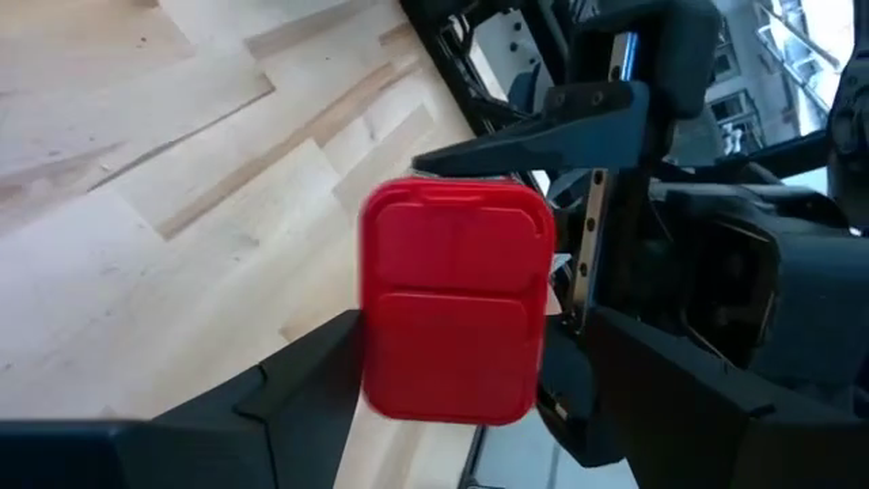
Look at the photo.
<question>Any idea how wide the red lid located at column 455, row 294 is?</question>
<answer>The red lid located at column 455, row 294: about 4.5 cm.</answer>
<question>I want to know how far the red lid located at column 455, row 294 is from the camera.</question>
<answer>Depth: 10.6 cm.</answer>
